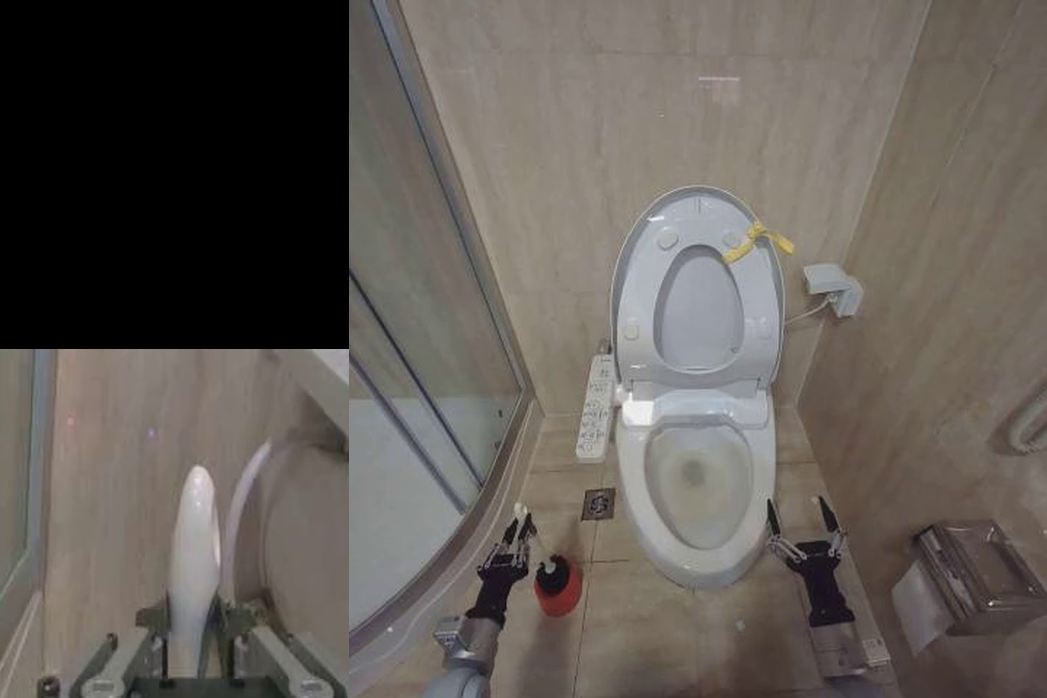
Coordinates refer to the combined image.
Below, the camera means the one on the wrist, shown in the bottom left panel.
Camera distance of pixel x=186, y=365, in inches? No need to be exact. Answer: 29in from the camera.
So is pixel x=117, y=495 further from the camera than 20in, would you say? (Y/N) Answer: Y
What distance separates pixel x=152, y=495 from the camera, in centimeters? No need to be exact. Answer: Pixel x=152, y=495 sits about 77cm away.
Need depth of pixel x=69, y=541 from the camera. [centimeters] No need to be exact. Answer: Somewhere near 78cm.
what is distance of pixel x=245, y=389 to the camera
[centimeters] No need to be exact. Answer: It's roughly 75cm from the lens.
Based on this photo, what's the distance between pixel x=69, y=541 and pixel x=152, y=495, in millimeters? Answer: I get 146mm.
